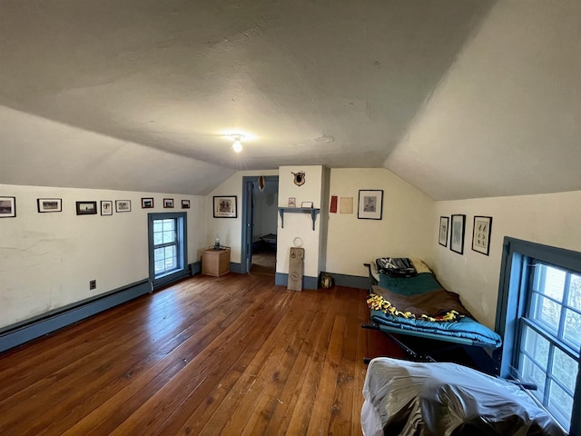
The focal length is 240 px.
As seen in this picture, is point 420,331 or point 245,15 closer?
point 245,15

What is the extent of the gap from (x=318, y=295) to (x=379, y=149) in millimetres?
2551

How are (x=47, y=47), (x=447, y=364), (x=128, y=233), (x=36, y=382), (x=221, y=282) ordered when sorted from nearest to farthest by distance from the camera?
(x=47, y=47), (x=447, y=364), (x=36, y=382), (x=128, y=233), (x=221, y=282)

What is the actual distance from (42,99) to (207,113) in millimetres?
1047

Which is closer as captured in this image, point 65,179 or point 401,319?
point 401,319

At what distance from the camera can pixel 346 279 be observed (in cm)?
455

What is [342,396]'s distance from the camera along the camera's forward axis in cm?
197

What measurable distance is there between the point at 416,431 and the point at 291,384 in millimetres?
1374

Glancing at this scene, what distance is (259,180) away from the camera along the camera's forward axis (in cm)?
478

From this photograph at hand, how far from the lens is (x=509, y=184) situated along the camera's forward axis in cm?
176

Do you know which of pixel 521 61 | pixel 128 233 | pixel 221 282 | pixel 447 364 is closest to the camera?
pixel 521 61

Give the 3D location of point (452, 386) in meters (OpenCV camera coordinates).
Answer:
(0.73, 0.76, 1.09)

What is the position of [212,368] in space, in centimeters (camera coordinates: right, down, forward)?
(-73, 141, 225)

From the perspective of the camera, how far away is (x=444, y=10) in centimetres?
80

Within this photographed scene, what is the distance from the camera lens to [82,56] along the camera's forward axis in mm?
1132

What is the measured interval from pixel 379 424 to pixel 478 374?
65cm

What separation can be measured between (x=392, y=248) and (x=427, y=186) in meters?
1.30

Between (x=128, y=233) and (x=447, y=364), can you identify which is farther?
(x=128, y=233)

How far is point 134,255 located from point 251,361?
2.68 metres

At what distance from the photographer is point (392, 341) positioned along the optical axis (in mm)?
2766

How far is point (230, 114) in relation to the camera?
1844 millimetres

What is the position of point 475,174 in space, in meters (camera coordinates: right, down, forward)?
(1.52, -0.36, 1.98)

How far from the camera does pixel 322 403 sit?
1894mm
